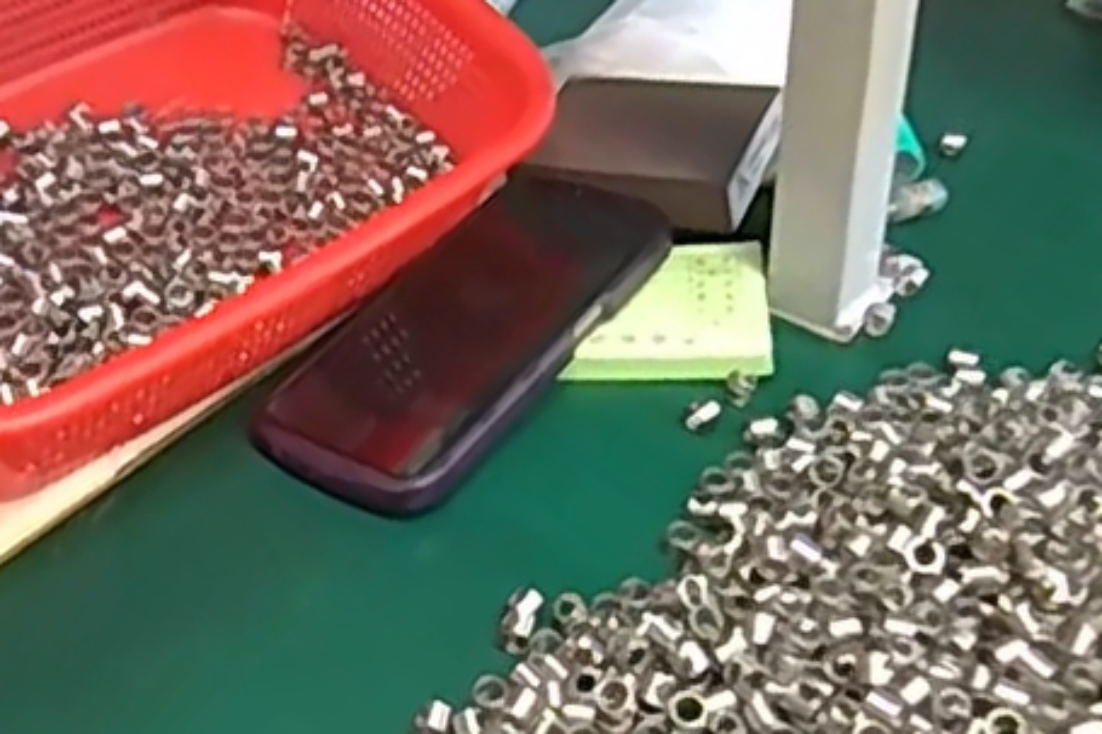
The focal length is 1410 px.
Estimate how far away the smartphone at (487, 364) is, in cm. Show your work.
Edge pixels: (315, 488), (613, 193)
Physical span across the line of sight ≈ 15.1 cm
Span in pixels = sqrt((613 - 315)^2 + (488 - 193)^2) = 419 px
Depth = focal length * physical span / span in pixels = 1410 * 15.1 / 419 = 50.8 cm
